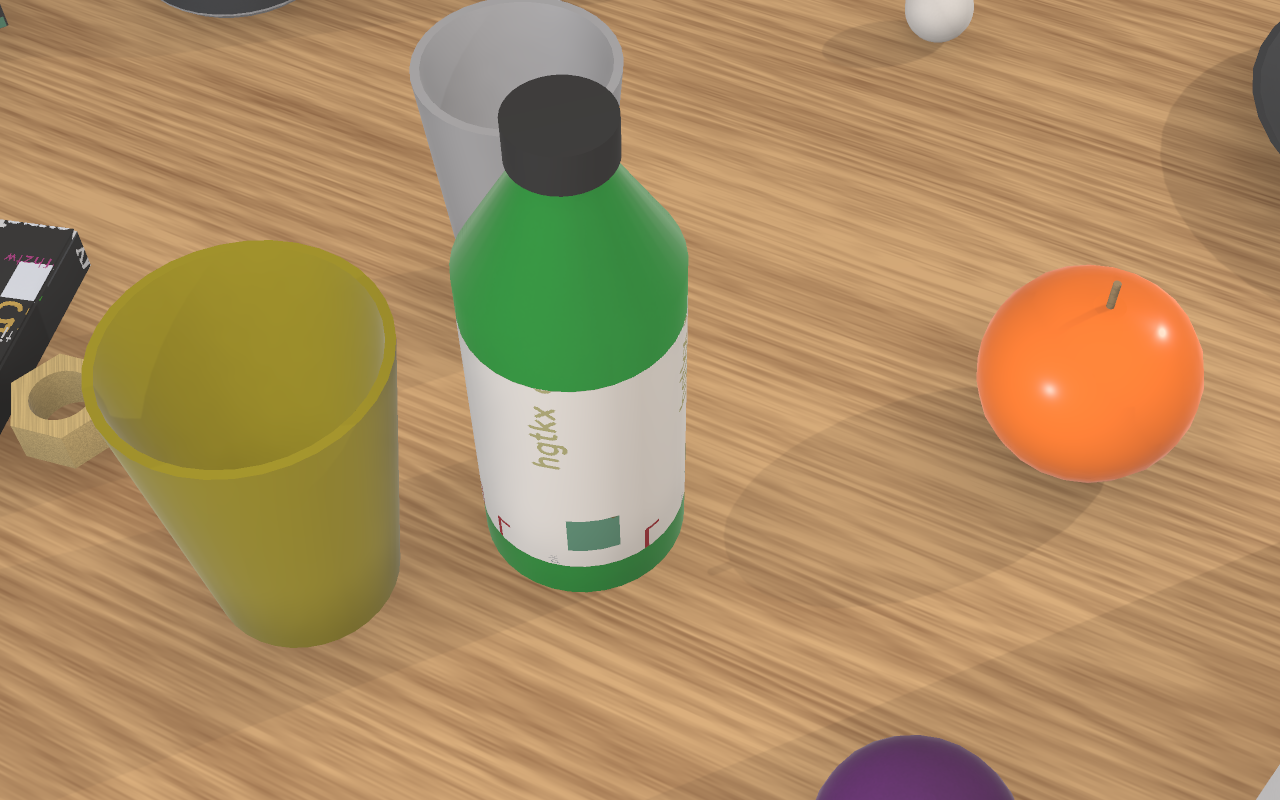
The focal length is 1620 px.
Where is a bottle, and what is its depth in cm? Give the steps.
Pixel: (574, 345)
Edges: (458, 333), (686, 333)
Apparent size = 686 − 458 = 228 px
Physical size ≈ 6.2 cm
Depth = focal length × physical size / apparent size = 1620 × 6.2 / 228 = 44.1 cm
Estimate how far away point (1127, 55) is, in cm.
66.3
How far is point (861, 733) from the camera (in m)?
0.477
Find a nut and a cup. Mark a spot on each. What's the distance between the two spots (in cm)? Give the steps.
Nut: pixel (42, 402), depth ≈ 54.7 cm
Cup: pixel (255, 397), depth ≈ 49.4 cm
Difference across the image ≈ 8.5 cm
Depth difference = 54.7 − 49.4 = 5.3 cm
Total distance = √(difference across the image² + depth difference²) = √(8.5² + 5.3²) = 10.0 cm
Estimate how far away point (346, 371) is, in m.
0.481
